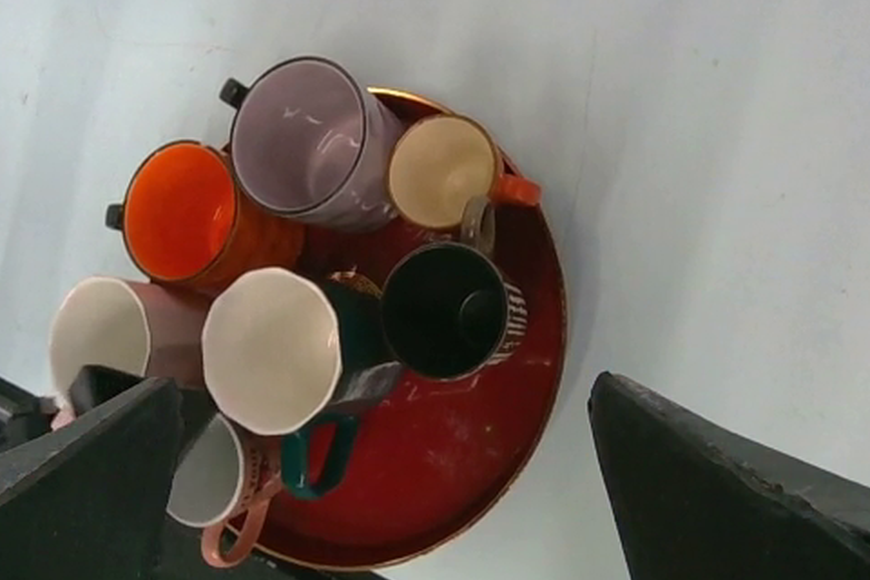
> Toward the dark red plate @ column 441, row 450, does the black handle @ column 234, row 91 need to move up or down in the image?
Down
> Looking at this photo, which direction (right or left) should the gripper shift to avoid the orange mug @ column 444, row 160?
Left
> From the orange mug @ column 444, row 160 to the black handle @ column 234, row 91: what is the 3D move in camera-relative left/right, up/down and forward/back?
12.4 cm to the left, 4.9 cm up and 3.2 cm forward
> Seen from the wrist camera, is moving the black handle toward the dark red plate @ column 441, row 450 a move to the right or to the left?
Right
